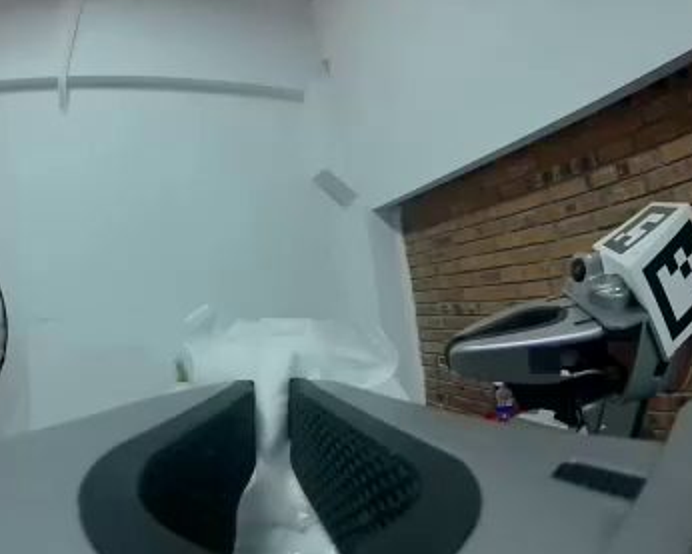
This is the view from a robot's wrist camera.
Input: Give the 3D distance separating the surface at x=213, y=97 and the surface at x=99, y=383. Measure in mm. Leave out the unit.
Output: 1579
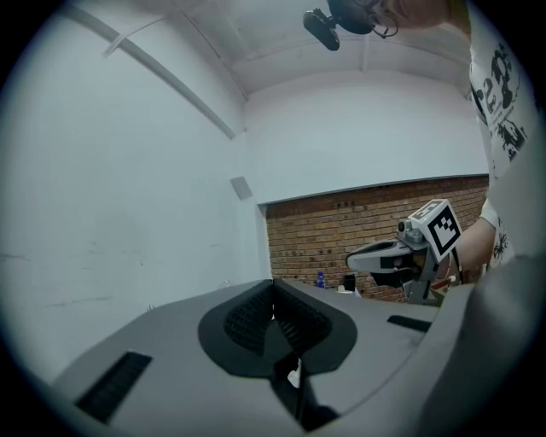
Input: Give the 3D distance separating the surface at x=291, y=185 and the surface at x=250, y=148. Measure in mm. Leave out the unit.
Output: 750
